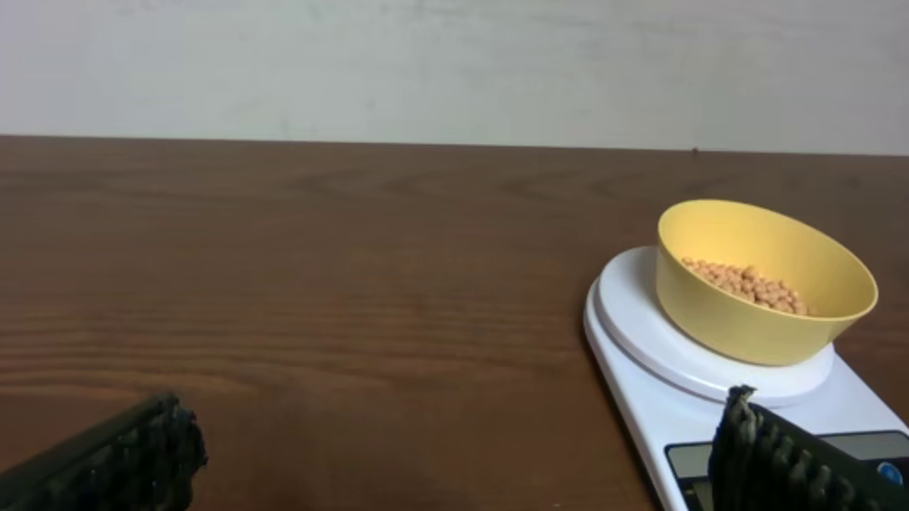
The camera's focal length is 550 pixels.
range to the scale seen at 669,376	29.8 centimeters
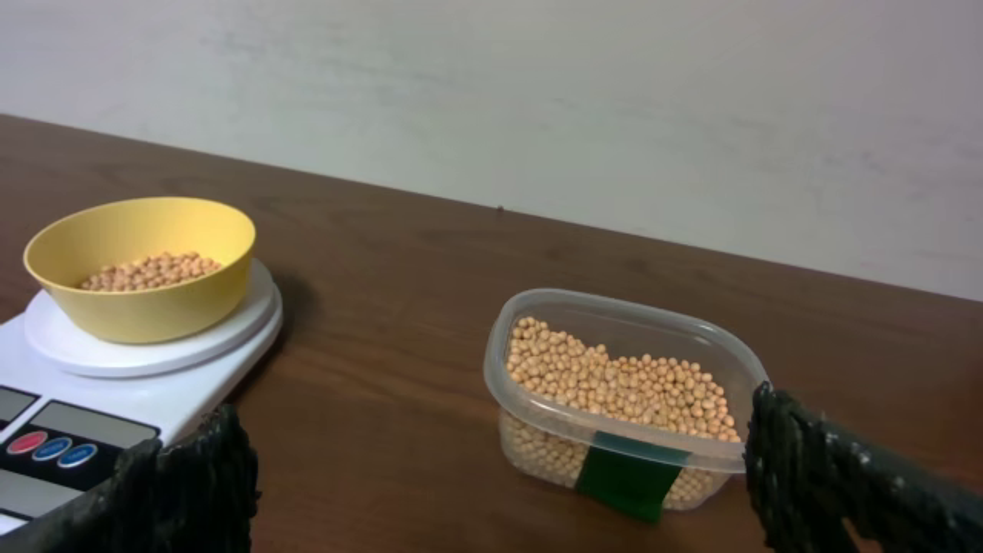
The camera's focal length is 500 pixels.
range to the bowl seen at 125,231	33.6 centimeters
